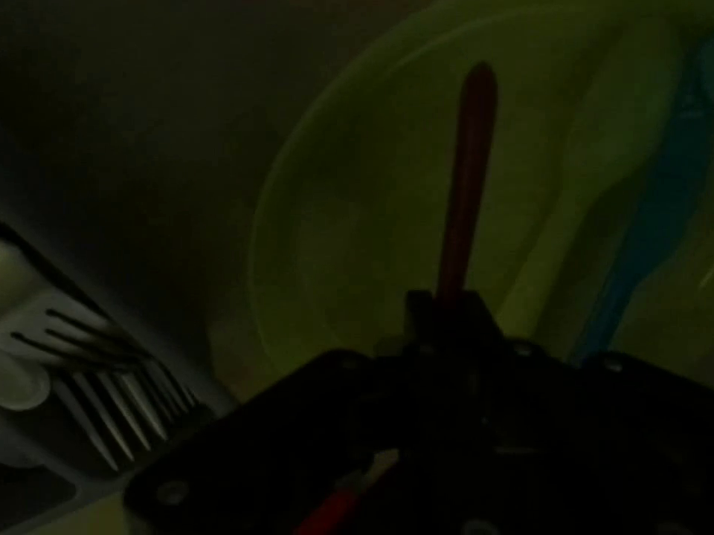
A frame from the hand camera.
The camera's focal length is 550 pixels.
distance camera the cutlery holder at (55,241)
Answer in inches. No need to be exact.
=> around 5 in
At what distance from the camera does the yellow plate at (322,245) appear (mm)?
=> around 185 mm
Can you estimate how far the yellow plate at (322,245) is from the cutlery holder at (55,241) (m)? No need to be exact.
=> around 0.08 m
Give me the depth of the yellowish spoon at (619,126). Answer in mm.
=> around 167 mm
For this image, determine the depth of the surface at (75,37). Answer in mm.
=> around 140 mm
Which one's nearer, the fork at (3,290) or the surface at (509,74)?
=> the fork at (3,290)
